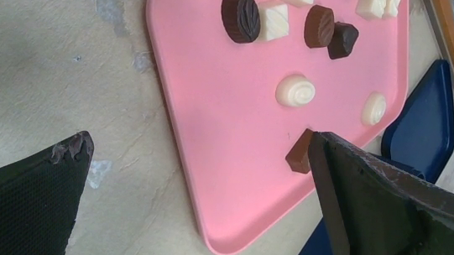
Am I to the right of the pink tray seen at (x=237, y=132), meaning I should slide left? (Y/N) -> N.
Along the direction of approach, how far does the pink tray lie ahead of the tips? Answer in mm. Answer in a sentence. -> The axial distance from the jaws to the pink tray is 71 mm.
